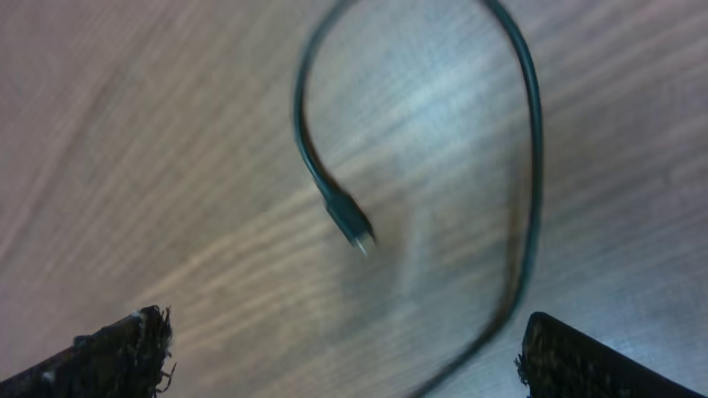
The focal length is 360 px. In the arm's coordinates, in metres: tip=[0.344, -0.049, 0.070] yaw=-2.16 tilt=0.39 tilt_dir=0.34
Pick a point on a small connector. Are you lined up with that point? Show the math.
Small connector: pixel (350, 219)
Spot straight below the gripper: (405, 240)
Offset right in the picture: about -0.026 m
Offset up in the picture: about 0.009 m
Picture right, in the arm's axes = (cos(yaw), sin(yaw)) = (cos(-2.16), sin(-2.16)) = (-0.556, -0.831)
Picture up, in the arm's axes = (-sin(yaw), cos(yaw)) = (0.831, -0.556)
Move = offset right * picture right + offset up * picture up = -0.026 * (-0.556, -0.831) + 0.009 * (0.831, -0.556) = (0.022, 0.017) m
Target = tip + move = (0.344, -0.049) + (0.022, 0.017) = (0.366, -0.032) m
Distance to move = sqrt(0.022^2 + 0.017^2) = 0.028 m
Lined up (within 0.02 m)? 0.028 >= 0.02, so no
